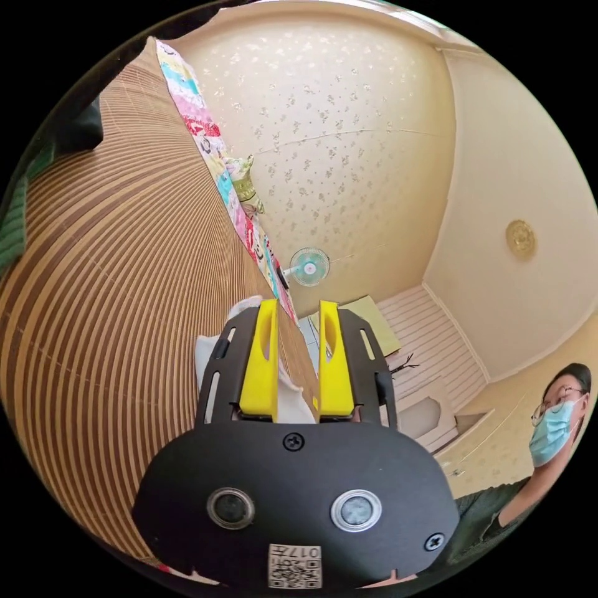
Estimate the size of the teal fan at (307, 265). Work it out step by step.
Real span ≈ 44.6 cm
Edges: (291, 259), (327, 274)
Apparent span = √((327 - 291)² + (274 - 259)²) = 39 px
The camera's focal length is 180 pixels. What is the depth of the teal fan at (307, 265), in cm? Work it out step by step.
Distance = focal length × real span / apparent span = 180 × 44.6 / 39 = 205.8 cm
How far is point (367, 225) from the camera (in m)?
2.137
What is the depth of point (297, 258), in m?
1.963
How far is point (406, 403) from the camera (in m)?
2.315
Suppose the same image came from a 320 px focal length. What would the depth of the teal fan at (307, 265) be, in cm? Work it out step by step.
Distance = focal length × real span / apparent span = 320 × 44.6 / 39 = 365.9 cm
